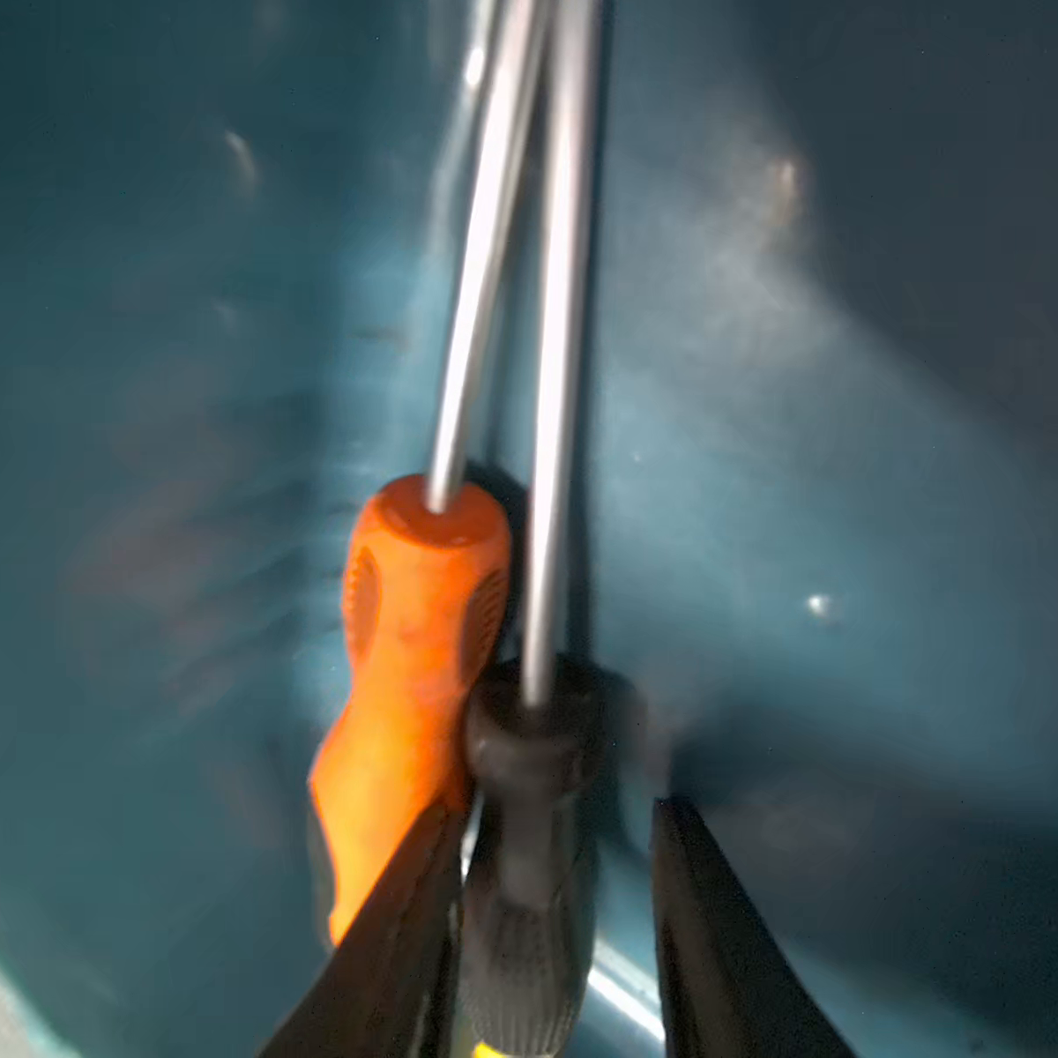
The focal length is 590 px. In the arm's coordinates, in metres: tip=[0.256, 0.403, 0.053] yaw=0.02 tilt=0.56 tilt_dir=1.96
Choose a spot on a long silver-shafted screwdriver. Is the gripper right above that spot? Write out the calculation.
Long silver-shafted screwdriver: at (531, 729)
Spot straight below the gripper: (554, 851)
Error right in the image ≈ -0.001 m
Error up in the image ≈ 0.022 m
Image right, in the arm's axes = (cos(yaw), sin(yaw)) = (cos(0.02), sin(0.02)) = (1.000, 0.020)
Image up, in the arm's axes = (-sin(yaw), cos(yaw)) = (-0.020, 1.000)
Move = error right × image right + error up × image up = -0.001 × (1.000, 0.020) + 0.022 × (-0.020, 1.000) = (-0.001, 0.022) m
Goal = tip + move = (0.256, 0.403) + (-0.001, 0.022) = (0.255, 0.425) m
Length of the move = √((-0.001)² + 0.022²) = 0.022 m
Lined up (within 0.02 m)? 0.022 ≥ 0.02, so no
